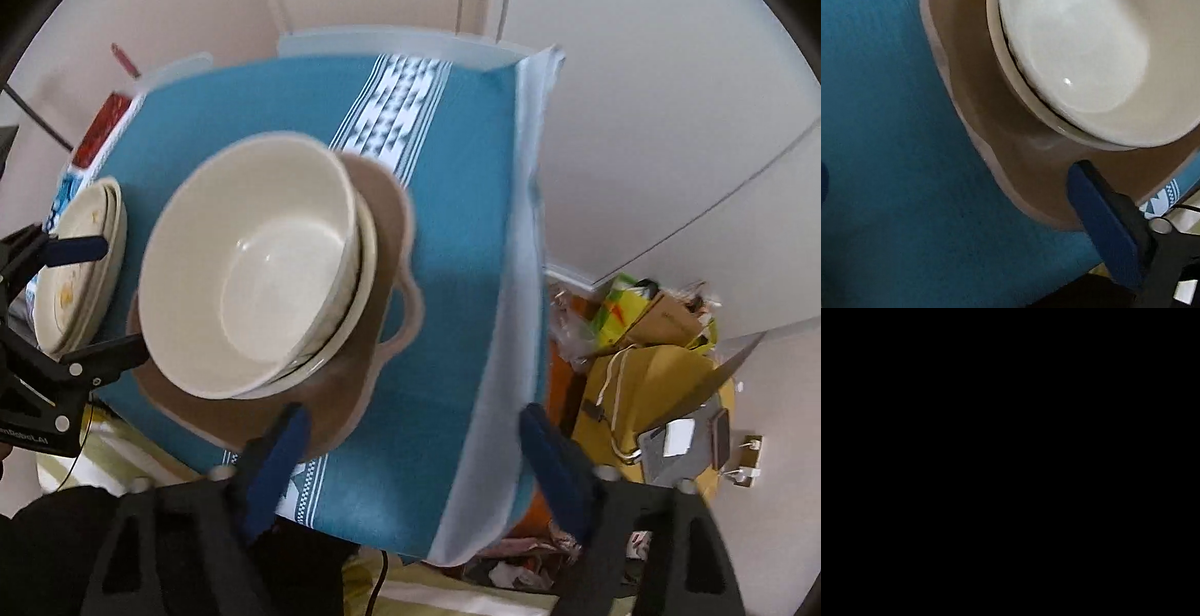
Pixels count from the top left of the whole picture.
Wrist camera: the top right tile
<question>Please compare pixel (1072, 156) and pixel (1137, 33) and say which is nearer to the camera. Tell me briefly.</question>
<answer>Pixel (1137, 33), it seems.</answer>
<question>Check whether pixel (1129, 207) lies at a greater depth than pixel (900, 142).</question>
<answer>No.</answer>
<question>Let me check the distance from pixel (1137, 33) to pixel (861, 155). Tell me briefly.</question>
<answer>approx 167 mm</answer>
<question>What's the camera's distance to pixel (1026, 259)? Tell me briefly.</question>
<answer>I'd say 175 mm.</answer>
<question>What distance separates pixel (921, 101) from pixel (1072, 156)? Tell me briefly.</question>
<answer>Close to 94 mm.</answer>
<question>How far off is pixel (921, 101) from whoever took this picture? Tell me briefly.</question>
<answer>Approximately 163 mm.</answer>
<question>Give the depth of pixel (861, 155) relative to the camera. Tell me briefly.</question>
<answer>It's 153 mm away.</answer>
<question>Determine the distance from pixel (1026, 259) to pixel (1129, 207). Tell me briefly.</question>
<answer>Roughly 101 mm.</answer>
